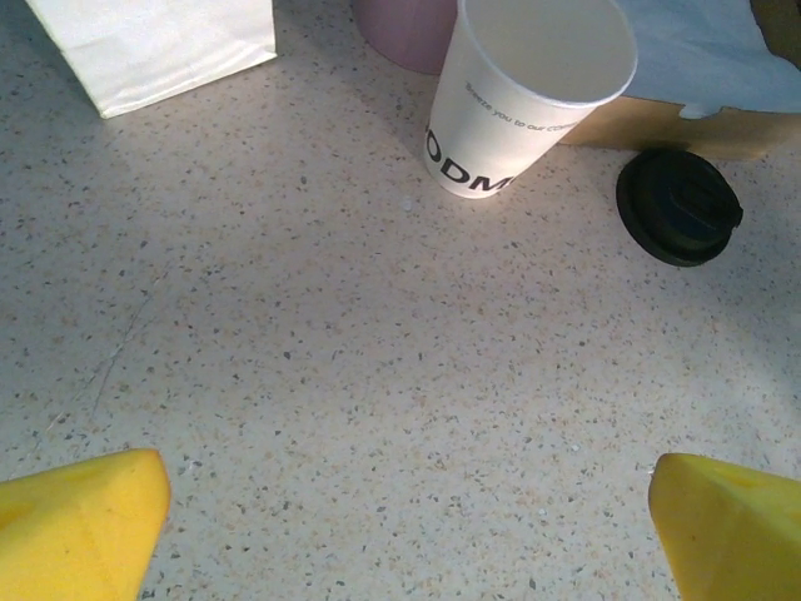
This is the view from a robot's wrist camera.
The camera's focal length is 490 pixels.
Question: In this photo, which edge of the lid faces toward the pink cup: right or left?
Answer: Left

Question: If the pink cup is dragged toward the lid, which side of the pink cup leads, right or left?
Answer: Right

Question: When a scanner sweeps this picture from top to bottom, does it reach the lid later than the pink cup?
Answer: Yes

